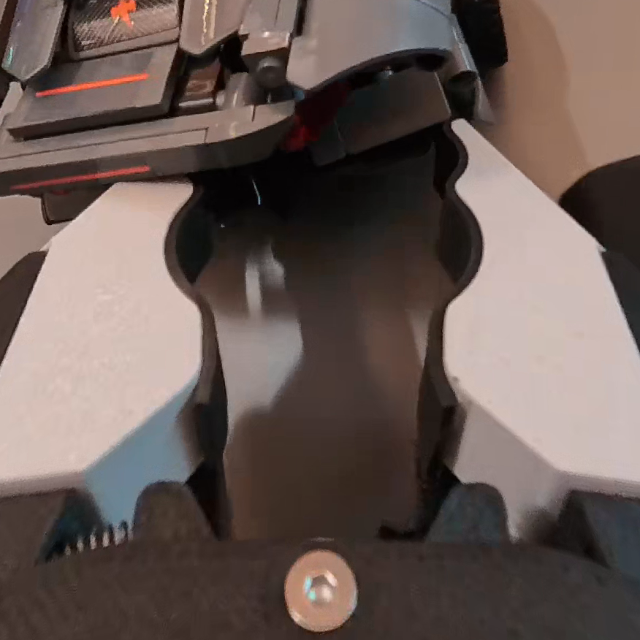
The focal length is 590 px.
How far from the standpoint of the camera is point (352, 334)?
0.157 metres

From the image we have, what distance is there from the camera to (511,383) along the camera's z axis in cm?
7.4

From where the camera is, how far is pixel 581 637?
54 mm

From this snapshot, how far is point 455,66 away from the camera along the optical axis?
0.354 feet

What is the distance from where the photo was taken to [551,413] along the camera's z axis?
0.235ft

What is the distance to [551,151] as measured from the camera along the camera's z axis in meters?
0.147

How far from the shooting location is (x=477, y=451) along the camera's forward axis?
7.3cm

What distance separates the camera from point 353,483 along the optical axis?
0.497 feet

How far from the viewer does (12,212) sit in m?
0.198

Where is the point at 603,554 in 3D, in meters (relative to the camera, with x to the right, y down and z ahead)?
(0.027, 0.020, 0.062)
